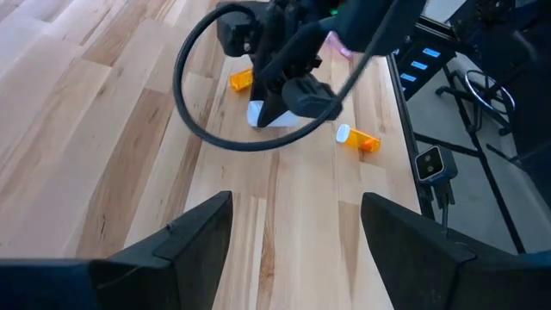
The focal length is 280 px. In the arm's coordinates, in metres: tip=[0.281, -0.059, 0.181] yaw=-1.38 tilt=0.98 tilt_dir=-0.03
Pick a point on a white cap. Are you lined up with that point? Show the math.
White cap: at (343, 133)
Going straight down, the gripper lands at: (223, 286)
Offset right in the picture: about 0.149 m
Offset up in the picture: about 0.212 m
Picture right, in the arm's axes = (cos(yaw), sin(yaw)) = (cos(-1.38), sin(-1.38)) = (0.190, -0.982)
Picture up, in the arm's axes = (-sin(yaw), cos(yaw)) = (0.982, 0.190)
Move = offset right * picture right + offset up * picture up = 0.149 * (0.190, -0.982) + 0.212 * (0.982, 0.190) = (0.236, -0.106) m
Target = tip + move = (0.281, -0.059) + (0.236, -0.106) = (0.517, -0.165) m
Distance to move = sqrt(0.236^2 + (-0.106)^2) = 0.259 m
Lined up (within 0.02 m)? 0.259 >= 0.02, so no
